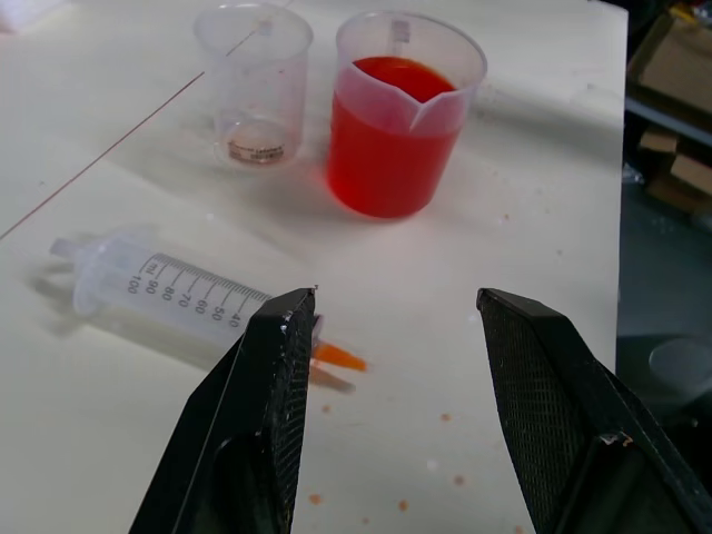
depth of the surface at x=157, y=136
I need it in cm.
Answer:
34.1cm.
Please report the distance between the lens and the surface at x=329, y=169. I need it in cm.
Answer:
32.4cm.
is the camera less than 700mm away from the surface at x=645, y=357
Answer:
Yes.
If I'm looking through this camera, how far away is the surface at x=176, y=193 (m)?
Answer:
0.311m.
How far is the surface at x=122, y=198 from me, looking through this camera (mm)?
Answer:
301mm.
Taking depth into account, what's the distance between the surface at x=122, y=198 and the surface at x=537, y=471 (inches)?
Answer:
12.1in.
